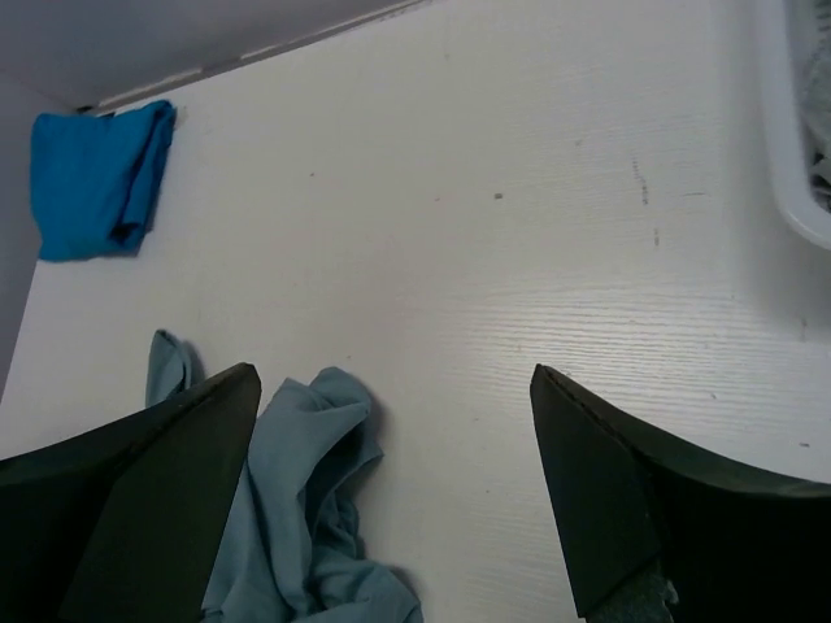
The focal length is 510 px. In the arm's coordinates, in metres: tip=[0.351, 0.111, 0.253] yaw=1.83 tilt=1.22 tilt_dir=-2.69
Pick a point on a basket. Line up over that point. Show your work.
Basket: at (799, 169)
Spot straight below the gripper: (565, 431)
Gap right in the picture ≈ 0.136 m
Gap up in the picture ≈ 0.109 m
Picture right, in the arm's axes = (cos(yaw), sin(yaw)) = (cos(1.83), sin(1.83)) = (-0.256, 0.967)
Picture up, in the arm's axes = (-sin(yaw), cos(yaw)) = (-0.967, -0.256)
Move = gap right × picture right + gap up × picture up = 0.136 × (-0.256, 0.967) + 0.109 × (-0.967, -0.256) = (-0.140, 0.104) m
Goal = tip + move = (0.351, 0.111) + (-0.140, 0.104) = (0.211, 0.215) m
Length of the move = √((-0.140)² + 0.104²) = 0.174 m
Lined up already (within 0.02 m)? 0.174 ≥ 0.02, so no
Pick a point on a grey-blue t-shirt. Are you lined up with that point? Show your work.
Grey-blue t-shirt: at (305, 506)
Spot straight below the gripper: (565, 431)
Gap right in the picture ≈ -0.181 m
Gap up in the picture ≈ -0.053 m
Picture right, in the arm's axes = (cos(yaw), sin(yaw)) = (cos(1.83), sin(1.83)) = (-0.256, 0.967)
Picture up, in the arm's axes = (-sin(yaw), cos(yaw)) = (-0.967, -0.256)
Move = gap right × picture right + gap up × picture up = -0.181 × (-0.256, 0.967) + (-0.053) × (-0.967, -0.256) = (0.098, -0.161) m
Goal = tip + move = (0.351, 0.111) + (0.098, -0.161) = (0.449, -0.050) m
Length of the move = √(0.098² + (-0.161)²) = 0.188 m
Lined up (within 0.02 m)? 0.188 ≥ 0.02, so no
